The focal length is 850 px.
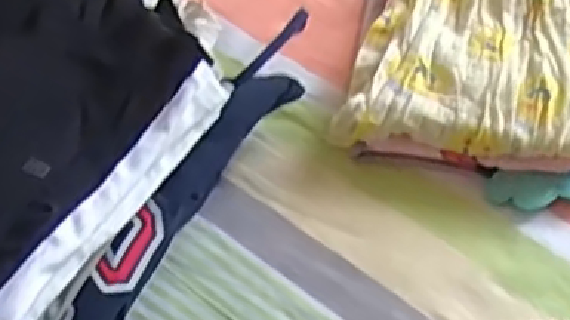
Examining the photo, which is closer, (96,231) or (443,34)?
(96,231)

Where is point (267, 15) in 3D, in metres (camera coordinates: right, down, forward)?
(-0.018, -0.148, 0.867)

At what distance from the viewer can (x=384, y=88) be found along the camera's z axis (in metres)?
0.724

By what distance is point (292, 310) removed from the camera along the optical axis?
0.679m

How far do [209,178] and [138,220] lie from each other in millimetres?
79

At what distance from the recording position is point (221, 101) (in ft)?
2.291

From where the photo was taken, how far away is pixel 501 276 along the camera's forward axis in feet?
2.184

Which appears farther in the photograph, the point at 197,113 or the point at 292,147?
the point at 292,147

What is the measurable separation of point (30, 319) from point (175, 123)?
18.0 cm

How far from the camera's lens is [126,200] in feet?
2.146

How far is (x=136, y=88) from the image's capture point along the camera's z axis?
0.653m

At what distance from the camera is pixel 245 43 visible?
0.854 meters

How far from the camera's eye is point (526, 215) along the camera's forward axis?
69.4cm

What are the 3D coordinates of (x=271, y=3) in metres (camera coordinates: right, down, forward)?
(-0.014, -0.162, 0.877)

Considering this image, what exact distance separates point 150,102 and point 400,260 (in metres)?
0.234

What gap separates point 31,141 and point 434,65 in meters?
0.336

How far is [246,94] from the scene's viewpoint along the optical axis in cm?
73.0

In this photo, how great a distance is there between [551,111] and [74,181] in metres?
0.377

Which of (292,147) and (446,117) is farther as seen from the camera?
(292,147)

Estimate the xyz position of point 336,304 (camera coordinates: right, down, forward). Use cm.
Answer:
(4.1, 11.4, 67.9)

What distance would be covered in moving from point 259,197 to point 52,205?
19.7 centimetres
